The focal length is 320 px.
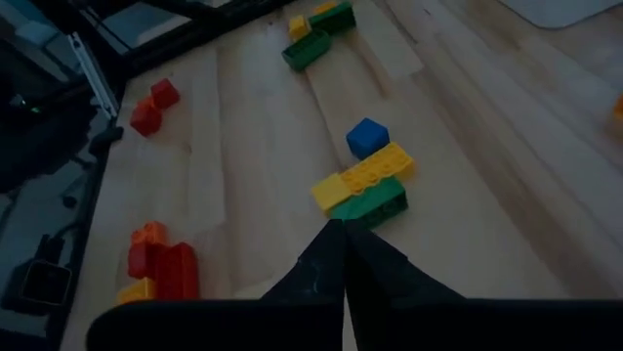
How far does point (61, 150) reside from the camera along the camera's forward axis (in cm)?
55.1

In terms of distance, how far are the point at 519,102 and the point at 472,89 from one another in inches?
1.88

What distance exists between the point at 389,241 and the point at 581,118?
20.3 cm

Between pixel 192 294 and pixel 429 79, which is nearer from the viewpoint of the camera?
pixel 192 294

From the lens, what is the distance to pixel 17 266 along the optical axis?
0.333m

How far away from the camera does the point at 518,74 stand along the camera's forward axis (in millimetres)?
326

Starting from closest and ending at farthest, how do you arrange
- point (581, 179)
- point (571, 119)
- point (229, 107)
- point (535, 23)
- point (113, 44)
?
point (581, 179), point (571, 119), point (535, 23), point (229, 107), point (113, 44)

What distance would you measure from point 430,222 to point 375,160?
0.240ft

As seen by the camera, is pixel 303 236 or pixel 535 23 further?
pixel 535 23

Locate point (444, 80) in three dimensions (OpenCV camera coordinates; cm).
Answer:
(15.0, -10.7, 35.4)

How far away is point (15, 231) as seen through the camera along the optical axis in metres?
0.457

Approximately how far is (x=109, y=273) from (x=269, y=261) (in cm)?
19.9

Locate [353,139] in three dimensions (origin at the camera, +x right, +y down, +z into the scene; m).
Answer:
(0.042, -0.035, 0.311)

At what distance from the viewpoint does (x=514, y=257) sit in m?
0.234

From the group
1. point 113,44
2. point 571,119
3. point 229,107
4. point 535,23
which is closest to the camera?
point 571,119

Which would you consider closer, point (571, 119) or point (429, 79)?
point (571, 119)

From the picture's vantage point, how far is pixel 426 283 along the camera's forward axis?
6.3 centimetres

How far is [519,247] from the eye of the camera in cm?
23.6

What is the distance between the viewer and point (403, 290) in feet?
0.196

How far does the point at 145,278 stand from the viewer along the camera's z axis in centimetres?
30.5

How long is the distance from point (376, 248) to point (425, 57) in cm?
36.7

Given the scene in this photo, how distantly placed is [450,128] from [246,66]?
0.334 meters

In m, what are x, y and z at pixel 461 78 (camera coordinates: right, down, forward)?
(0.166, -0.107, 0.348)
